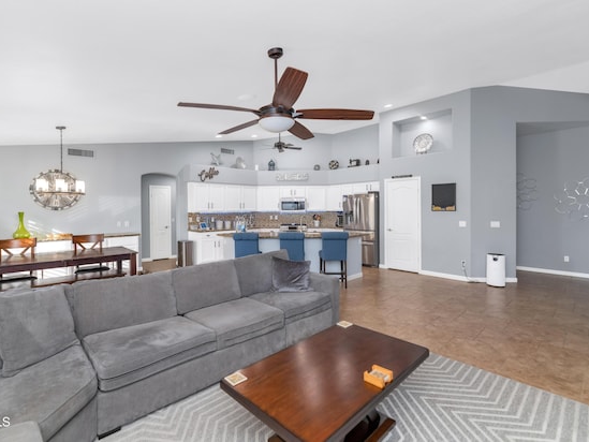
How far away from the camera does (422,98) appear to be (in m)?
6.40

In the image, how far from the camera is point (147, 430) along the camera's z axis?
199 centimetres

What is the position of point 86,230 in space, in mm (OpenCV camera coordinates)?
(-4937, 217, 7264)

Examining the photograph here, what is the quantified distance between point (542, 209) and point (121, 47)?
7962 millimetres

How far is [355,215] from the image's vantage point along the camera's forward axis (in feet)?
25.8

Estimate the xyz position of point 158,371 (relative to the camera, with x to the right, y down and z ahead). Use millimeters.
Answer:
(-943, 1040, 2142)

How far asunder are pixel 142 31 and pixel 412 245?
6076 mm

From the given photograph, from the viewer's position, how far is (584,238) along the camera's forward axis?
638 cm

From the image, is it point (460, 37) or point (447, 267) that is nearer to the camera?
point (460, 37)

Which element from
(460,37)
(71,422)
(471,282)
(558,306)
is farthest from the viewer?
(471,282)

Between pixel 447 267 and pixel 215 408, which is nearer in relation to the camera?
pixel 215 408

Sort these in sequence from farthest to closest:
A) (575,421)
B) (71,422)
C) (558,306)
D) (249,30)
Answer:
(558,306)
(249,30)
(575,421)
(71,422)

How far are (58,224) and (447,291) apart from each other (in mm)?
8227

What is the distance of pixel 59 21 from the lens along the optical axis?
8.85 feet

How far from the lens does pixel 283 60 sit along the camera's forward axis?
13.2ft

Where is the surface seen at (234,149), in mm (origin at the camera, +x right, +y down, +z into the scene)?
(-1760, -2064, 9110)

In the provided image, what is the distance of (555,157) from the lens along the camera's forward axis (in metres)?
6.64

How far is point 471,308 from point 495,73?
3.76 m

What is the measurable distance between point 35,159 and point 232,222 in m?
4.71

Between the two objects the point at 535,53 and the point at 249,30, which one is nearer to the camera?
the point at 249,30

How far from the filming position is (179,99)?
4.88m

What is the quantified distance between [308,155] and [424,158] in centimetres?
353

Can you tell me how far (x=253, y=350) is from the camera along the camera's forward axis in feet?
8.95
